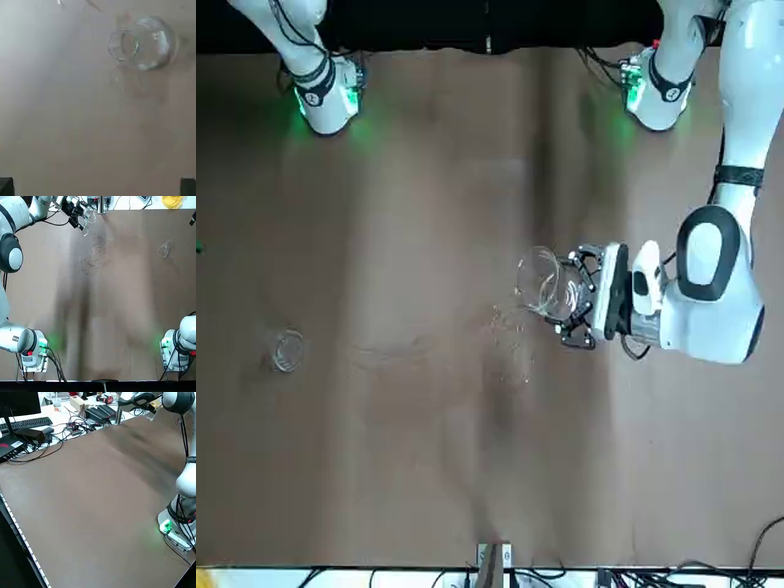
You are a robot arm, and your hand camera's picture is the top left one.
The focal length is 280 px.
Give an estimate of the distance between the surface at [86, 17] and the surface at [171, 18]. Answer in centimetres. I'd say 14.0 centimetres.
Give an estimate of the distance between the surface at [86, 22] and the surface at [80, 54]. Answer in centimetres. I'd say 5.5 centimetres.
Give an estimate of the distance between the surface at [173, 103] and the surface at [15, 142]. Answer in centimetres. I'd say 31.2 centimetres.
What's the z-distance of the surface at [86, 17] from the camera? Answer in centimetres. The surface at [86, 17] sits about 46.7 centimetres away.
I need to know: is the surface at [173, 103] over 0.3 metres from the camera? yes
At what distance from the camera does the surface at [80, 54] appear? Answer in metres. Its depth is about 0.484 metres.
